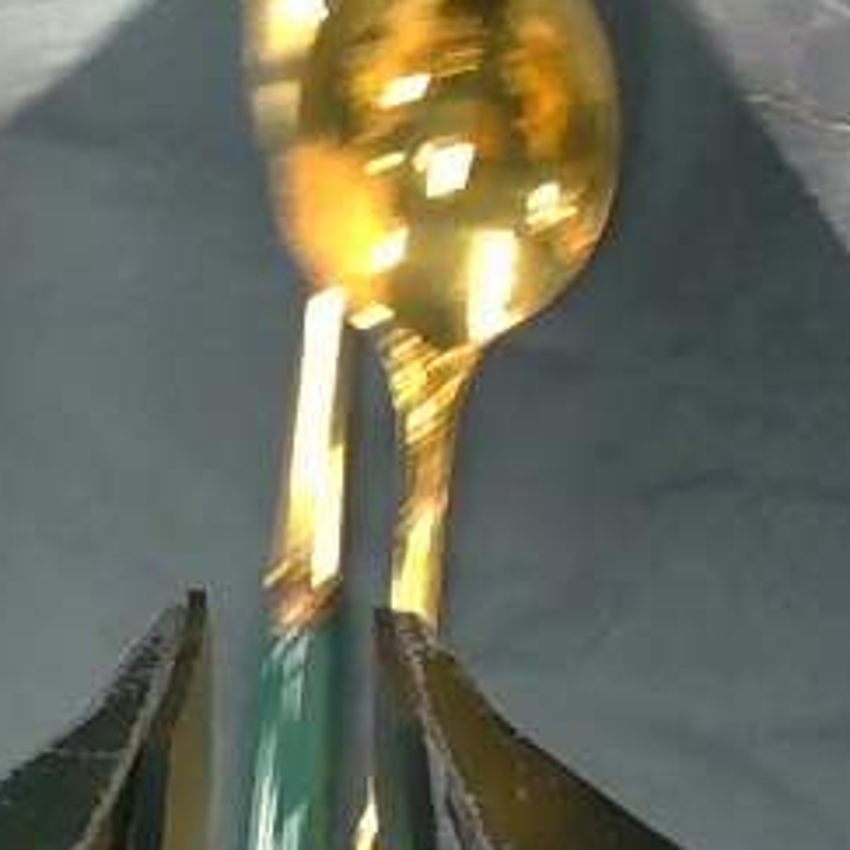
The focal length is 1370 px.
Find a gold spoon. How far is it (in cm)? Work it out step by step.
Pixel: (449, 169)
Edges: (286, 220), (566, 283)
Span in pixels = √((566 − 286)² + (283 − 220)²) = 287 px
True span ≈ 3.0 cm
Depth = focal length × true span / span in pixels = 1370 × 3.0 / 287 = 14.3 cm
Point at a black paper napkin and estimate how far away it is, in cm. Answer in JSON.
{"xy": [746, 578], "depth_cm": 16.4}
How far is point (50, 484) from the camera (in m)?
0.190
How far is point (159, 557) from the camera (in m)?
0.189
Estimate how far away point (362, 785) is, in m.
0.196
